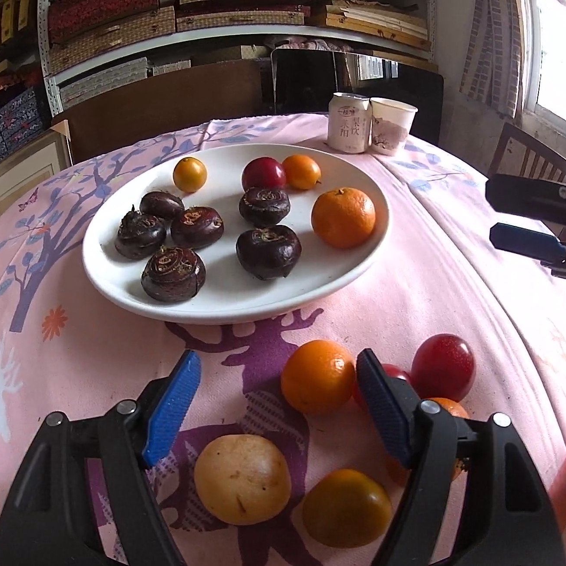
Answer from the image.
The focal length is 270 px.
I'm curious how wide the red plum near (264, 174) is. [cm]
3.7

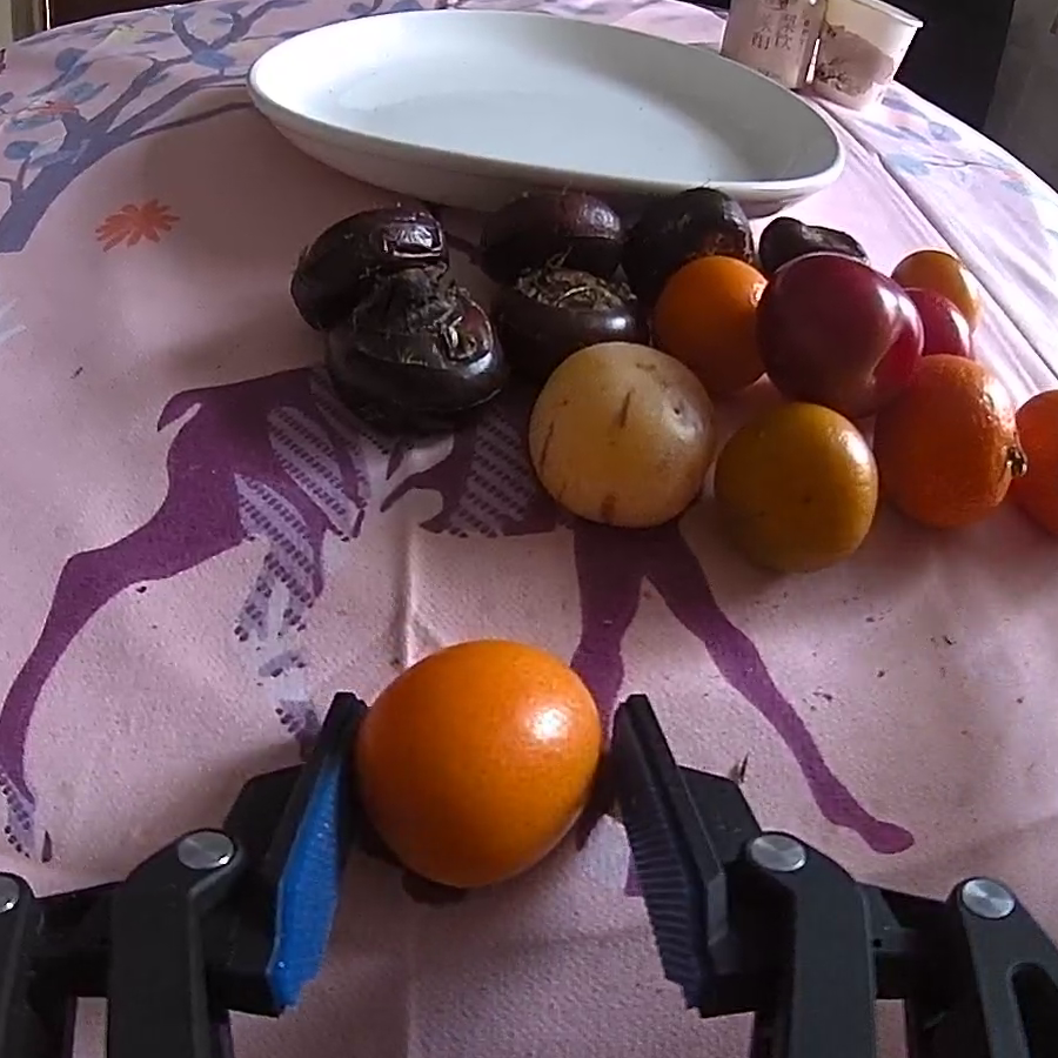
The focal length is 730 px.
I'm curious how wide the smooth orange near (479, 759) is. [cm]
3.8

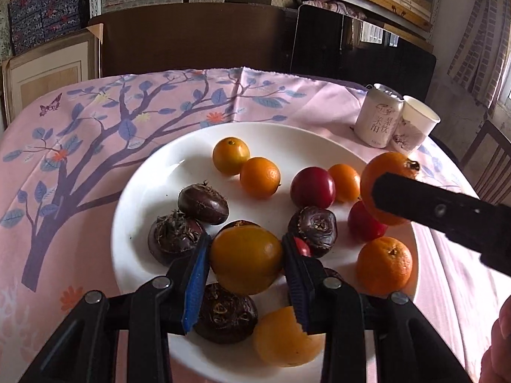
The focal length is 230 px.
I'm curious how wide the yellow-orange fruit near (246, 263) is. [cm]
3.5

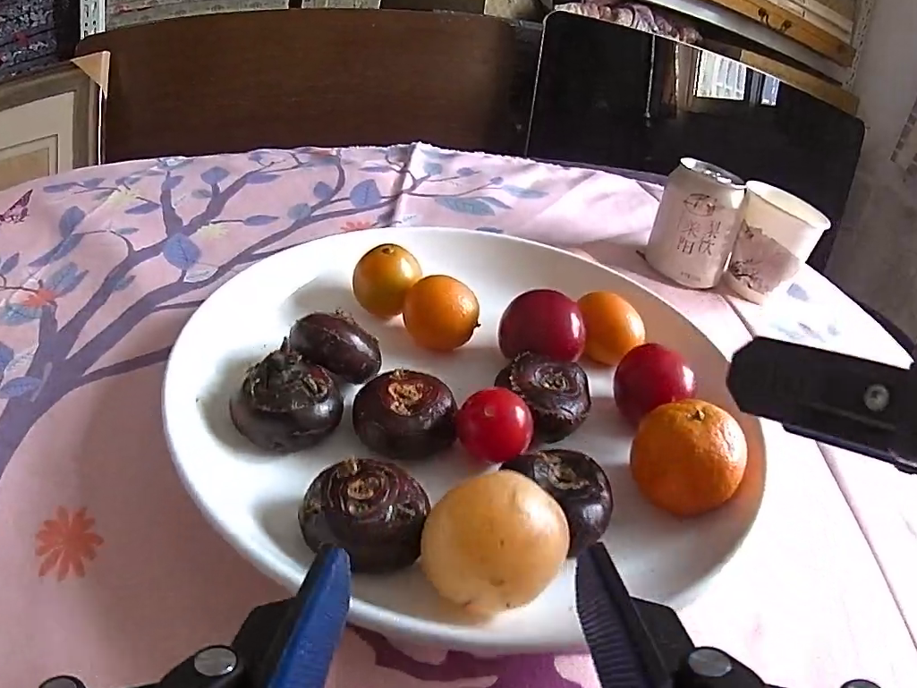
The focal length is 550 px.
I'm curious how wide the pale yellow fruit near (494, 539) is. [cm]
4.2

